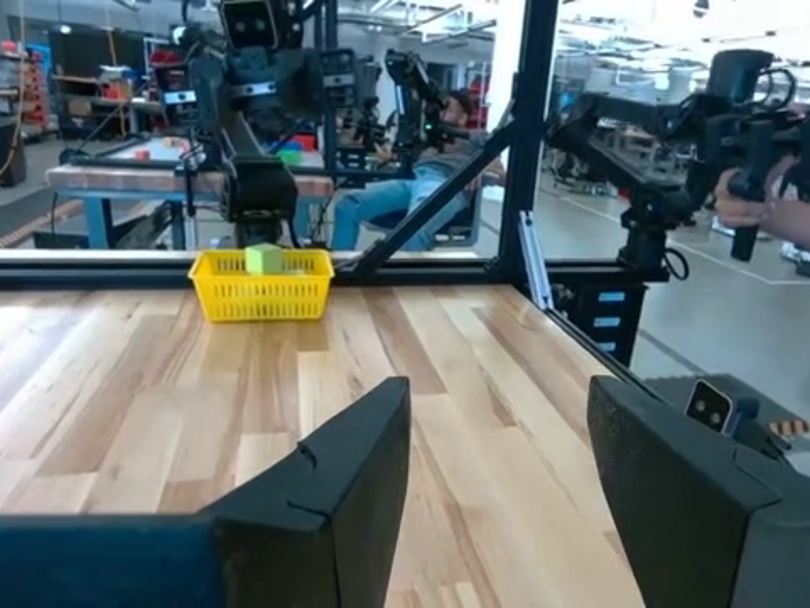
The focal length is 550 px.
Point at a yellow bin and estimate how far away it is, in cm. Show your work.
Pixel: (242, 296)
Opposite edges: (194, 286), (328, 286)
Span in the image = 328 - 194 = 134 px
True span ≈ 14.1 cm
Distance = focal length · true span / span in the image = 550 · 14.1 / 134 = 57.9 cm
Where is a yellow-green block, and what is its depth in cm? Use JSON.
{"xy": [264, 255], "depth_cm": 64.6}
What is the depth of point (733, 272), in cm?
466.1
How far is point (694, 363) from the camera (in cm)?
286.9
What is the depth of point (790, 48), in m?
4.00
